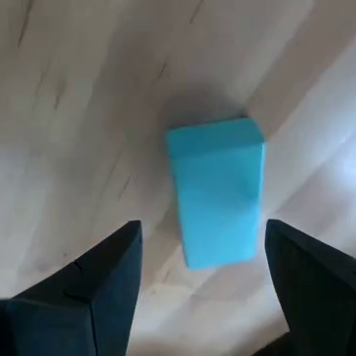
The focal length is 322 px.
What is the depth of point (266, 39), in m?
0.092
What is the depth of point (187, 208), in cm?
10.9
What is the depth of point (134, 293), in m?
0.093
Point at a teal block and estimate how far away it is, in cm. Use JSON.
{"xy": [216, 191], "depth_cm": 10.5}
